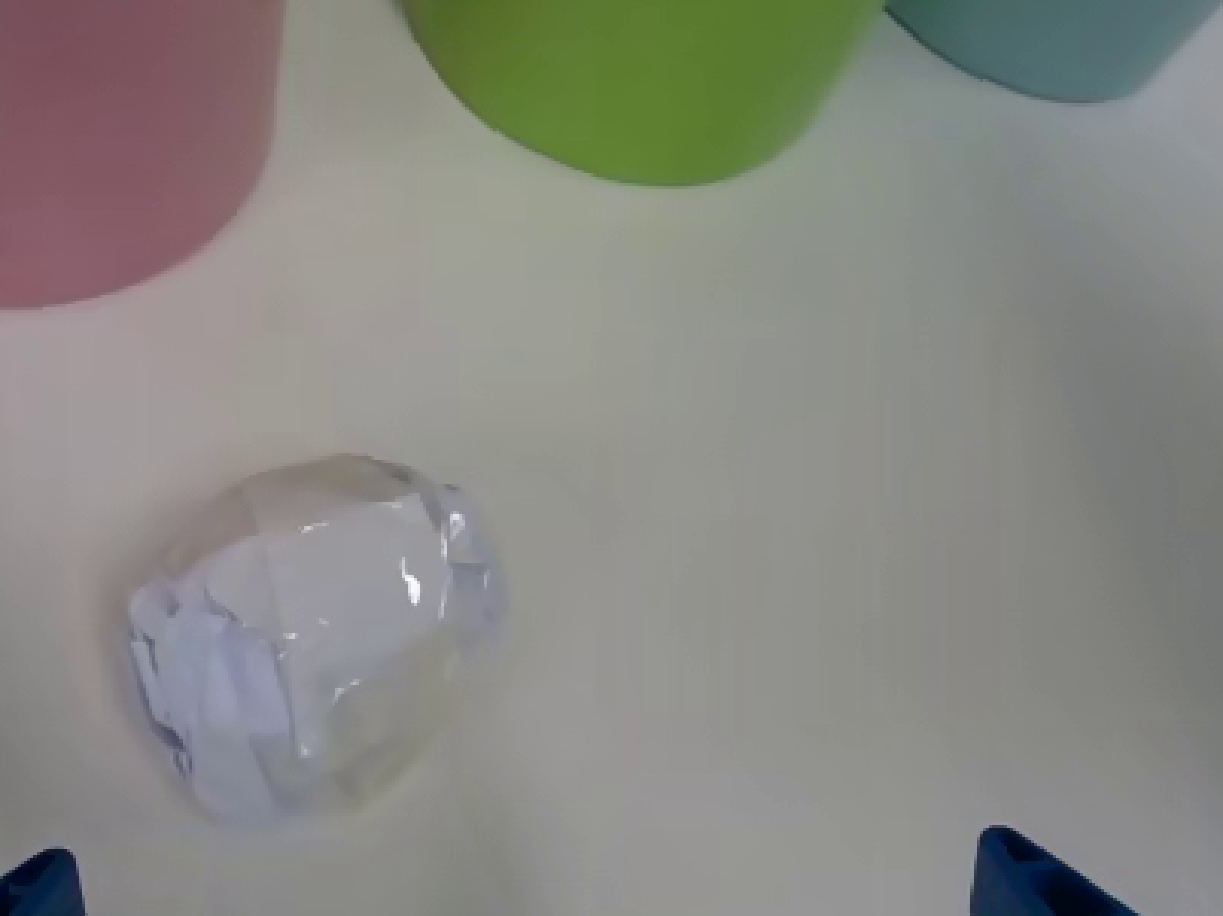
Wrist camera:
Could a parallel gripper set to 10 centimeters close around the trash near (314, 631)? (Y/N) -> Y
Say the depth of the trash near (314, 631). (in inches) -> 8.6
